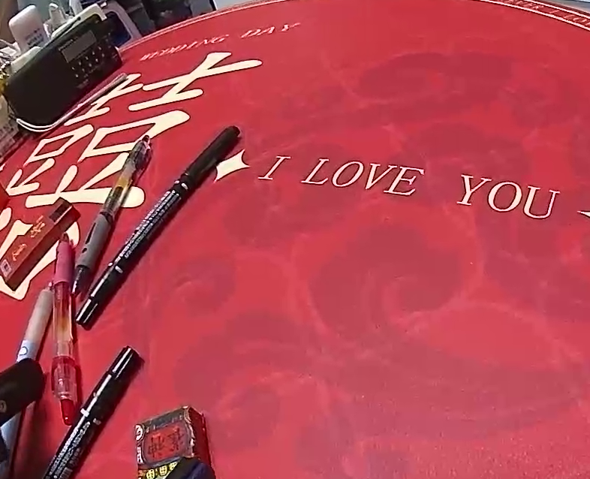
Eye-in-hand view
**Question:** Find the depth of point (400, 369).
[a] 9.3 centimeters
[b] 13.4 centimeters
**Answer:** [b]

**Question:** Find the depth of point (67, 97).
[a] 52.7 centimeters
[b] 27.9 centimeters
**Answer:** [a]

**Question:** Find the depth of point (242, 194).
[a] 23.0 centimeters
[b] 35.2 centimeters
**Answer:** [a]

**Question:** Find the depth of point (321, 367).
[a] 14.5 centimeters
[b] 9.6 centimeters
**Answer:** [a]

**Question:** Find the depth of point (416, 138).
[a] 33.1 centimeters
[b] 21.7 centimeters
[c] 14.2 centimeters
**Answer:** [b]

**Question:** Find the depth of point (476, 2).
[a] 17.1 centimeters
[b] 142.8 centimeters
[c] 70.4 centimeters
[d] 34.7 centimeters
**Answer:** [d]

